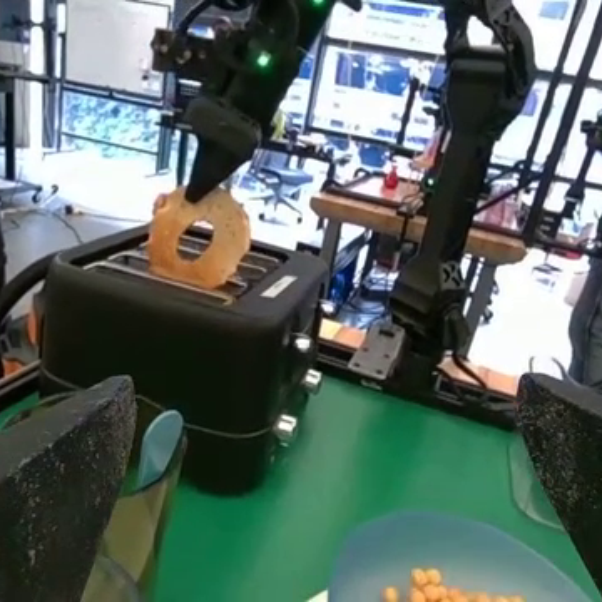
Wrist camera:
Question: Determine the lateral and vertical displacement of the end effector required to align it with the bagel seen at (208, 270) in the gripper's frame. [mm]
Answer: left 75, down 83

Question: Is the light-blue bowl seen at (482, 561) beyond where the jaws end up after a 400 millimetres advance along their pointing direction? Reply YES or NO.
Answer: NO

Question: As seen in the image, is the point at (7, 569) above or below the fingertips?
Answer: below

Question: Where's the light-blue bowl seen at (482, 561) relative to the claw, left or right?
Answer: right

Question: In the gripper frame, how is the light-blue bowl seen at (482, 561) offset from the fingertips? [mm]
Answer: right 136, down 249, forward 205

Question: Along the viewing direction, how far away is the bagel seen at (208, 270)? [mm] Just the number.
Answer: 497

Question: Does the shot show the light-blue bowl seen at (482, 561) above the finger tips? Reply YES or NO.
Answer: NO

